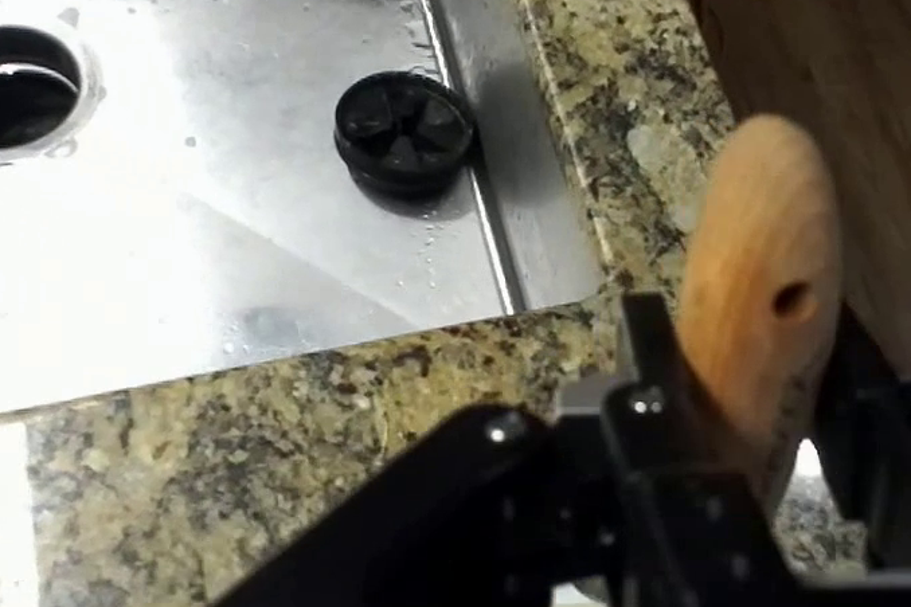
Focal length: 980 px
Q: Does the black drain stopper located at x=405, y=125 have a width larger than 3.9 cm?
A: Yep
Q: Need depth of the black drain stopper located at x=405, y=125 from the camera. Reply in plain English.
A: The camera sees the black drain stopper located at x=405, y=125 at a depth of 60.8 cm.
